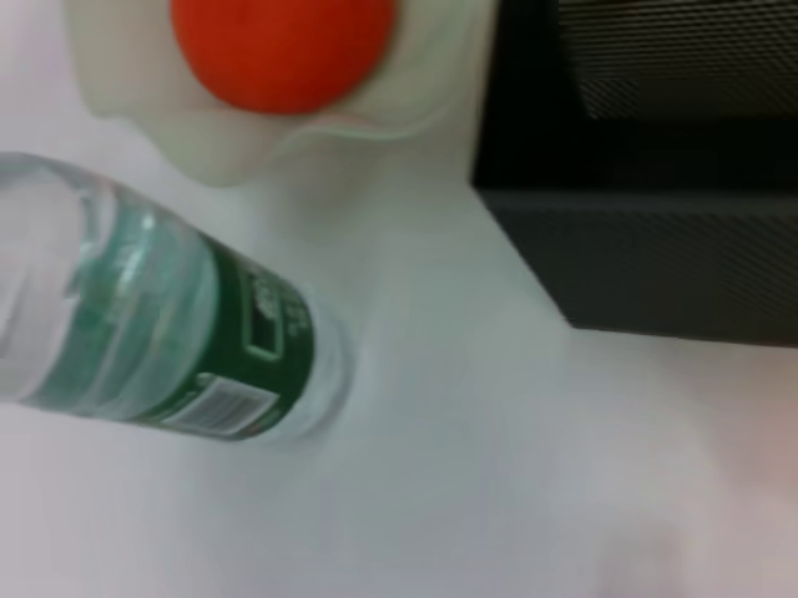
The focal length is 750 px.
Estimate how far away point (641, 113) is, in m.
0.235
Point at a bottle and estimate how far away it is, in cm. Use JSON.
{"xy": [137, 323], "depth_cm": 17.6}
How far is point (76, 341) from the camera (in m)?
0.167
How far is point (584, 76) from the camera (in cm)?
21.9
